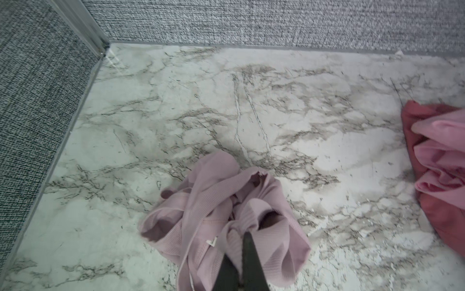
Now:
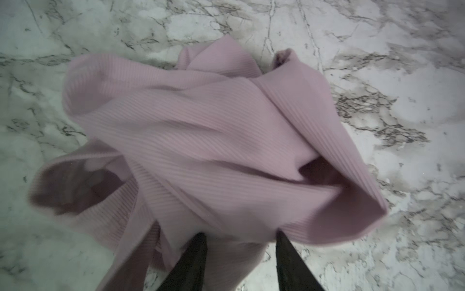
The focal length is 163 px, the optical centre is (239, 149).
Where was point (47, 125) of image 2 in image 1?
[130, 199]
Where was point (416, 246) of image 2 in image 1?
[333, 249]
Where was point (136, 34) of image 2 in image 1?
[168, 144]
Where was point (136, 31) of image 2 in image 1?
[168, 143]
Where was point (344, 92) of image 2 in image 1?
[283, 159]
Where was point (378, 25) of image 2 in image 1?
[303, 112]
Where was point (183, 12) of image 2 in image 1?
[191, 128]
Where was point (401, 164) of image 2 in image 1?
[321, 199]
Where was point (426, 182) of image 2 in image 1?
[338, 208]
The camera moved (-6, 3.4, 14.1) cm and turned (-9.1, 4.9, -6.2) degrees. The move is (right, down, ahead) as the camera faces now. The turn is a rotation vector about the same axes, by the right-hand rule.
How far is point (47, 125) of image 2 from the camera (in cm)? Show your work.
Same point in image 1: (130, 199)
Lens distortion: small
Corrected for the turn = (130, 199) rotated by (9.1, -4.9, 6.2) degrees = (109, 161)
Parallax in x = 109 − 47 = 62 px
Pixels from centre = 109 − 239 = -130 px
Depth = (focal length × move right − pixels from centre × move ahead) / parallax = (163 × (-6) − (-130) × 14.1) / 62 = (-978 − (-1833)) / 62 = 855 / 62 = 13.8 cm
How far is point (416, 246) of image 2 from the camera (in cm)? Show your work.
Same point in image 1: (333, 249)
Lens distortion: small, but non-square pixels can throw off triangulation
Estimated depth ≈ 16.1 cm
